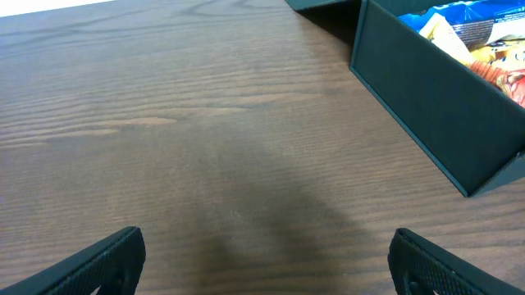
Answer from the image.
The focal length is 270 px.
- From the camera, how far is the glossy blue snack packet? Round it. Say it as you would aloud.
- Twenty-five centimetres
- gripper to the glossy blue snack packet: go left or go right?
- Right
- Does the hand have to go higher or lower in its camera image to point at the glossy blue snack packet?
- Up
